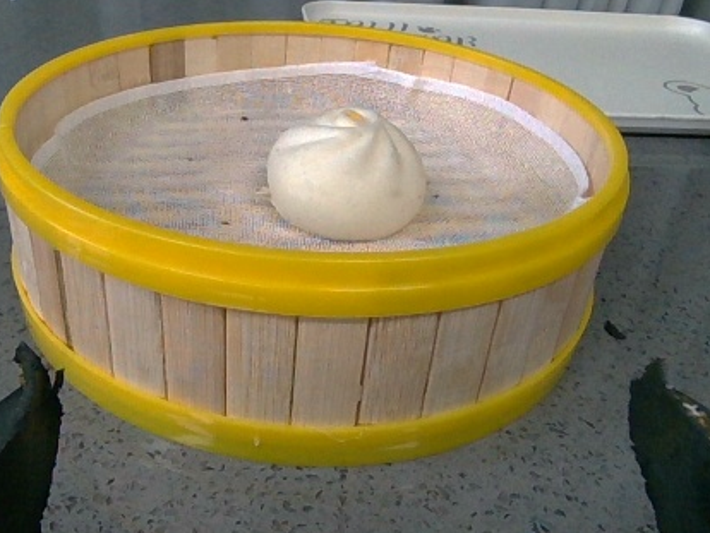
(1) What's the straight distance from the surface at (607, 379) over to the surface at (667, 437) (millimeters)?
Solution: Estimated: 153 millimeters.
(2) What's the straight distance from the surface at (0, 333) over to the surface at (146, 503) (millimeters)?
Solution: Estimated: 90 millimeters.
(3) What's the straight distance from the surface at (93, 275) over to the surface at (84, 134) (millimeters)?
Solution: Estimated: 124 millimeters.
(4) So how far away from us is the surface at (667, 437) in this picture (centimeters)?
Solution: Estimated at 9.6 centimeters.
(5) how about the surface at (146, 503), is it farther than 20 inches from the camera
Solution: No.
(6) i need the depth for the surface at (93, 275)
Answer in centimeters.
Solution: Looks like 17.3 centimeters.
